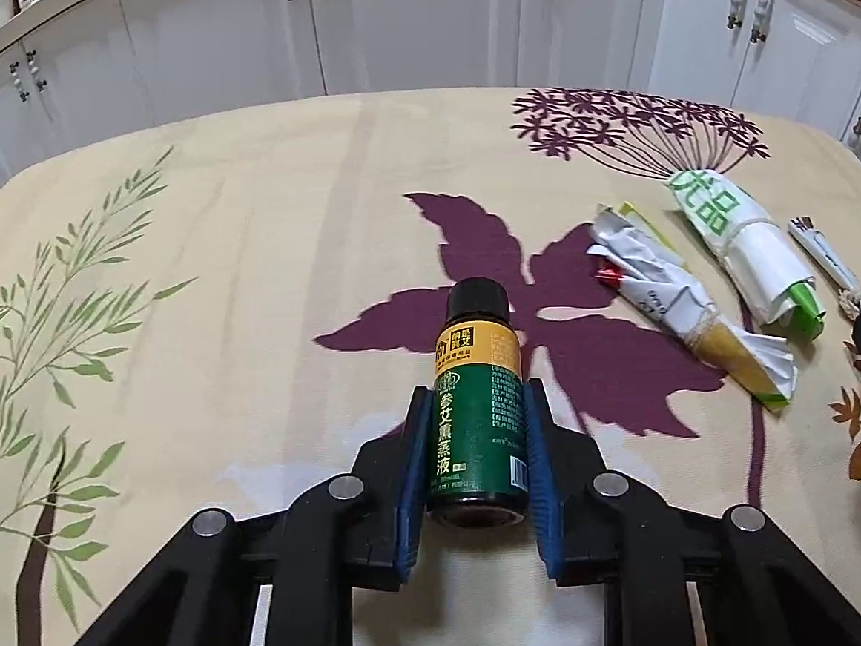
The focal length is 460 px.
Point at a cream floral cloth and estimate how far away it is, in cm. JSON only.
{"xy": [175, 320], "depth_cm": 15.3}
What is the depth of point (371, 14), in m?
0.803
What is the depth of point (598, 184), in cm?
20.5
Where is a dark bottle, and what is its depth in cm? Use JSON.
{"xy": [476, 437], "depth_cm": 9.6}
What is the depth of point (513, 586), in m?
0.099
